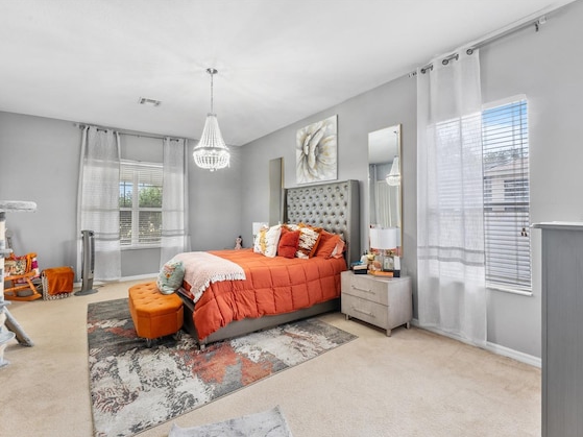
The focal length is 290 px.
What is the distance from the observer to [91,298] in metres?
4.09

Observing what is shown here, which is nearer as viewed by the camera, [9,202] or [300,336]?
[9,202]

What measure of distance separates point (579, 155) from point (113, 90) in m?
4.58

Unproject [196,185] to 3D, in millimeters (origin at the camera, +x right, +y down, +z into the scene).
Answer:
(-1929, -674, 5865)

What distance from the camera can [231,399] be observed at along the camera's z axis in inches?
73.9

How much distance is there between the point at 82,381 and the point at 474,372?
2871mm

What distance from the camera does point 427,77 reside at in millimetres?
2985

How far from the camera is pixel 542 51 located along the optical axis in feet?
7.58

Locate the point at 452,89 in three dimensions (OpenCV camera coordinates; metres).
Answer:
(1.50, -1.21, 2.79)

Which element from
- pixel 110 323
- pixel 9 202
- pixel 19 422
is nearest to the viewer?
pixel 19 422

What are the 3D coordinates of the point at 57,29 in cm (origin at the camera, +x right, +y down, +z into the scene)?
(-191, -154, 233)

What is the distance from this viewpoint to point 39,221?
4430mm

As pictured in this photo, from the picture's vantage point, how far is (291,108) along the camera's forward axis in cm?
425

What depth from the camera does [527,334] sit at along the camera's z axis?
2402mm

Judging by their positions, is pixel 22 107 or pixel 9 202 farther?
pixel 22 107

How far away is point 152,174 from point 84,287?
2.22 m

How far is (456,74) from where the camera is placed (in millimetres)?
2745

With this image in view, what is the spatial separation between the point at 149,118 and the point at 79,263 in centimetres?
259

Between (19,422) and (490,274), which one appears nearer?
(19,422)

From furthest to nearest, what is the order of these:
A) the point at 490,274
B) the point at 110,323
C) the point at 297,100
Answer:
the point at 297,100 → the point at 110,323 → the point at 490,274

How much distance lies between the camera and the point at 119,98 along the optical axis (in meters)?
3.76

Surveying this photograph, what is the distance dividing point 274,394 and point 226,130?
4.45 metres

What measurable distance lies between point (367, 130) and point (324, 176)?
2.95 ft
